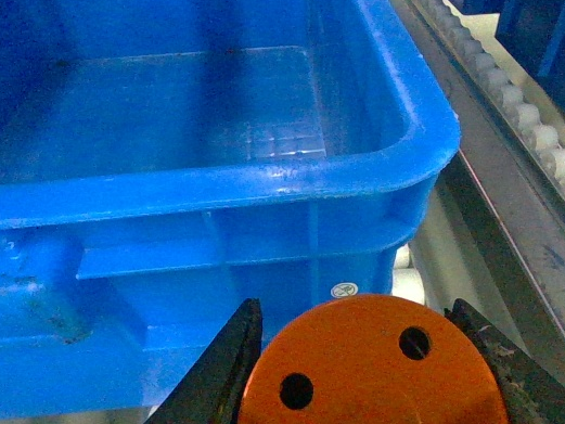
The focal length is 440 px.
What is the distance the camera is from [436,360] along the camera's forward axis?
7.2cm

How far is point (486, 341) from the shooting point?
8.0 centimetres

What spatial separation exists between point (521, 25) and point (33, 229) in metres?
0.529

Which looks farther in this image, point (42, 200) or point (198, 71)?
point (198, 71)

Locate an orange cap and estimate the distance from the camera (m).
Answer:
[374, 394], 0.068 m

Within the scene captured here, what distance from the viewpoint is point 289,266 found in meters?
0.137

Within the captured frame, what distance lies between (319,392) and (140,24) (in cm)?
50.4

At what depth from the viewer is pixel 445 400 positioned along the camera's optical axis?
0.068 m

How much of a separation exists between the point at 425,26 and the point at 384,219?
0.562 meters

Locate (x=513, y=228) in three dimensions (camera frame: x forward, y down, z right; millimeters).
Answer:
(291, 11, 160)

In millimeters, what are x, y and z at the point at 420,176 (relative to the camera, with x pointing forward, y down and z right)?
(109, -9, 35)

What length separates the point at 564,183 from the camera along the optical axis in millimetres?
293

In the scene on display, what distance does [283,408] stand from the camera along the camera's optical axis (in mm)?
70

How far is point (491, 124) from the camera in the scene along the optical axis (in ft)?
1.252

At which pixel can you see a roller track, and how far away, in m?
[564, 177], 0.295 m

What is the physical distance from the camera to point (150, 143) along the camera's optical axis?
0.408 meters

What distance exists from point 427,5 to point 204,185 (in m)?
0.622

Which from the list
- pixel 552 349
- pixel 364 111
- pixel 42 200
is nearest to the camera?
pixel 42 200

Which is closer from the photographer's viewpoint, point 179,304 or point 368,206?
point 368,206
